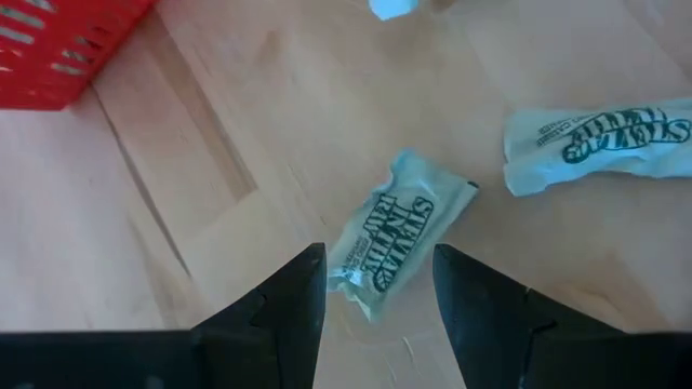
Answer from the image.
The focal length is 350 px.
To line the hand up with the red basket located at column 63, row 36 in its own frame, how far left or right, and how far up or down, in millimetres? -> left by 115 millimetres / up by 68 millimetres
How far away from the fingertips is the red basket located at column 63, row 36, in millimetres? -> 140 millimetres
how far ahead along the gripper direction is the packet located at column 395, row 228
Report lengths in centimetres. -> 0.6 centimetres
